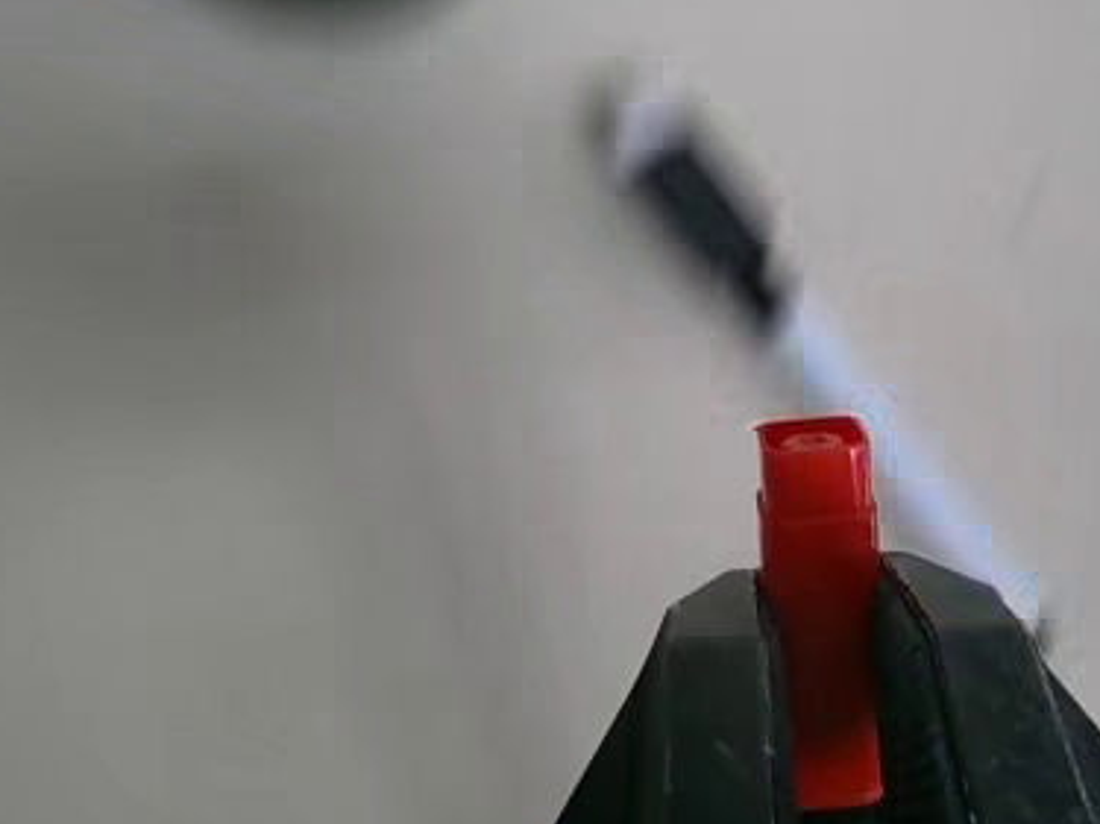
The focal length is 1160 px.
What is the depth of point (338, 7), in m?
0.17
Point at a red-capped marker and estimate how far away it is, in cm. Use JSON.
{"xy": [816, 505], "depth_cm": 9.4}
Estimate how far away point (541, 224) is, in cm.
17.5
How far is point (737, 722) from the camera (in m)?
0.07
